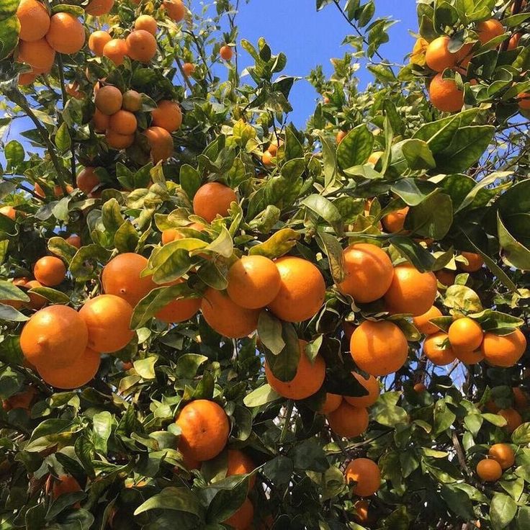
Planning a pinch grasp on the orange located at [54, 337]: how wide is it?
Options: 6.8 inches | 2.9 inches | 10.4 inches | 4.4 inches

2.9 inches

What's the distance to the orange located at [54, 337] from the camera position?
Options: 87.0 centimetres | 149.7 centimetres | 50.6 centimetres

87.0 centimetres

